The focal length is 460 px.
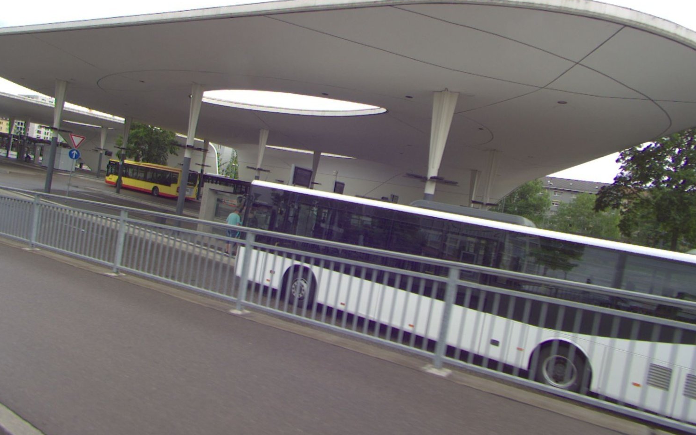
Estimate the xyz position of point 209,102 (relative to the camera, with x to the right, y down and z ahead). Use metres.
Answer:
(-8.79, -7.00, 28.86)

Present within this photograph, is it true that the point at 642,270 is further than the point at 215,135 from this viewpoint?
No

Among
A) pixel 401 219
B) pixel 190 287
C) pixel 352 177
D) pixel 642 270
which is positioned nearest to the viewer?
pixel 642 270

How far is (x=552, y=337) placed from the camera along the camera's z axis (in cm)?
921

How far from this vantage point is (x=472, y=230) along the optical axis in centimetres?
1021

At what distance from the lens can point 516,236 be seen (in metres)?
9.85

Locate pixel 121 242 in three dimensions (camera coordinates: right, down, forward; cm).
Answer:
(-339, 36, 673)

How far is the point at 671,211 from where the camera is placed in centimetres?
1797

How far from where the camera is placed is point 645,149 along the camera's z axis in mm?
20117

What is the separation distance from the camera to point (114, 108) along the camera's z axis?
34718mm

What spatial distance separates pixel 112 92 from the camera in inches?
1047

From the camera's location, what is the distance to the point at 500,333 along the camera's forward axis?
31.7ft

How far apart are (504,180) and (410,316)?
100ft

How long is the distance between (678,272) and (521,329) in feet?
10.1

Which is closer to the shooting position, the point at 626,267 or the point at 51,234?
the point at 51,234

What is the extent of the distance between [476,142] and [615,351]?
50.9 ft

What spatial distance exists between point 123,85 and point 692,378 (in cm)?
2539

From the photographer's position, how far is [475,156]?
90.0 feet

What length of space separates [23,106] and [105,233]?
181 feet

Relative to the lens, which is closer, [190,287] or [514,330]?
[514,330]

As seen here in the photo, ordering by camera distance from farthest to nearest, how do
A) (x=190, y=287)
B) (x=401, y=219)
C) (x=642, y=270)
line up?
(x=190, y=287) > (x=401, y=219) > (x=642, y=270)

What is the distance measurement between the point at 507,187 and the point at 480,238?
3537 cm

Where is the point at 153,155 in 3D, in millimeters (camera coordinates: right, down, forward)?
(-22169, -6772, 51509)
